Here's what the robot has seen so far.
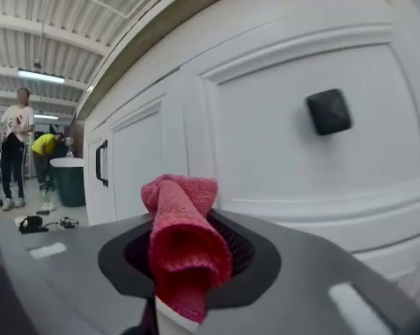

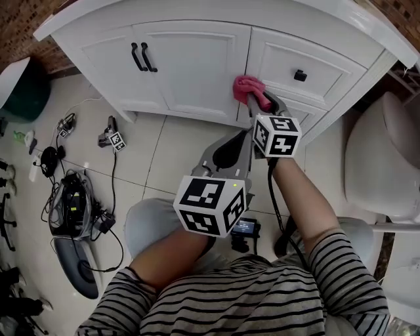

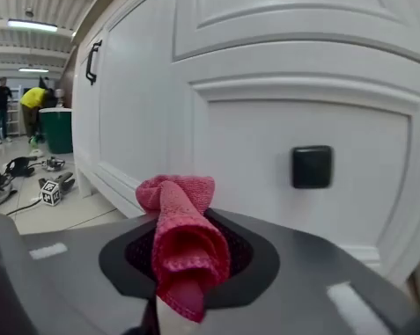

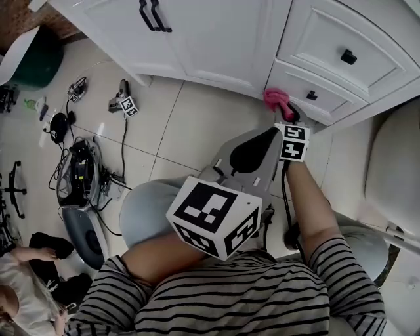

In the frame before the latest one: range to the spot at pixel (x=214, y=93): 13.2 cm
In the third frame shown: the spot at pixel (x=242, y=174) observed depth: 14.5 cm
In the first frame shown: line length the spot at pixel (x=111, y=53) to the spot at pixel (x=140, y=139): 24.4 cm
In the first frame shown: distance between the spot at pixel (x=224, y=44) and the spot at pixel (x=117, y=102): 29.1 cm
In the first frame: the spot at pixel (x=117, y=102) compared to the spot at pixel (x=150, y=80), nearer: The spot at pixel (x=150, y=80)
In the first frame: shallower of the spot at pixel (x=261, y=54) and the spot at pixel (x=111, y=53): The spot at pixel (x=261, y=54)
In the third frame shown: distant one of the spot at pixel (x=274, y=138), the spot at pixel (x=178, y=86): The spot at pixel (x=178, y=86)
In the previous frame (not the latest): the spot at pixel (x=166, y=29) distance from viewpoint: 12.1 cm
